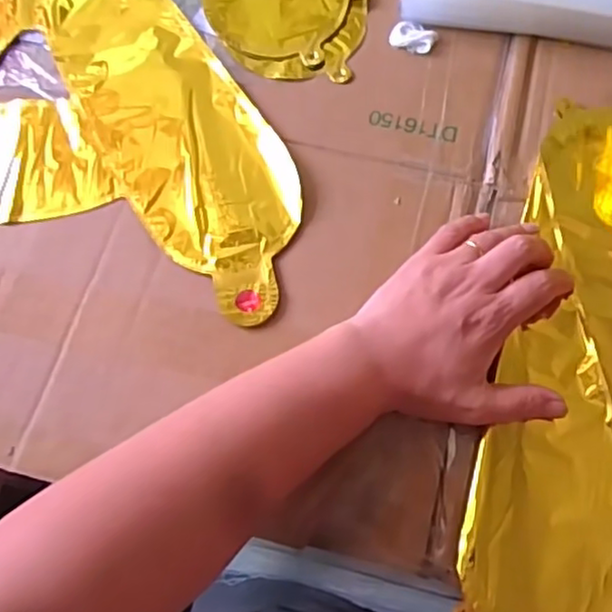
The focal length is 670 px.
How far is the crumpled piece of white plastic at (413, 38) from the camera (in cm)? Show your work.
Opposite edges: (390, 31), (436, 46)
Real size: about 3.6 cm
Size in the image = sqrt((436 - 390)^2 + (46 - 31)^2) = 48 px
Distance = focal length * real size / size in the image = 670 * 3.6 / 48 = 50.2 cm
